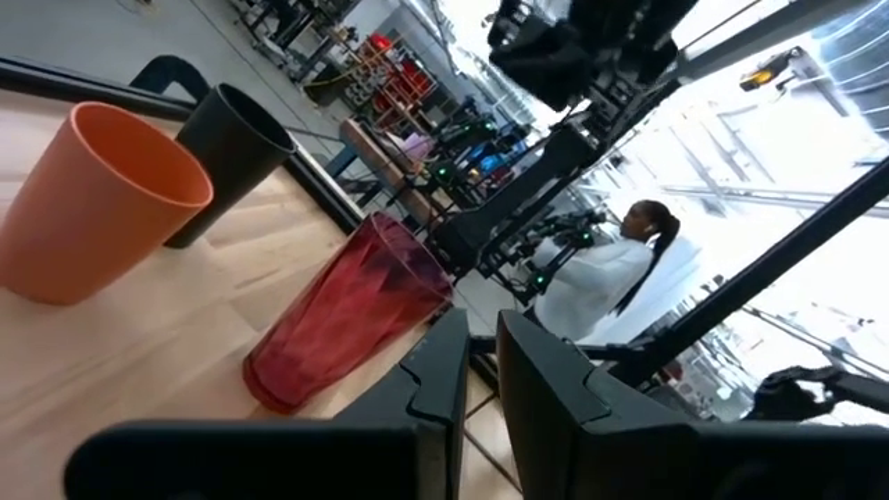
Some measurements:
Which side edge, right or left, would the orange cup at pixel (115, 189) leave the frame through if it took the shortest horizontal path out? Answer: left
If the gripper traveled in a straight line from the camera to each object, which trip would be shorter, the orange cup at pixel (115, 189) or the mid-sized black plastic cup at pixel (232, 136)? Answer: the orange cup
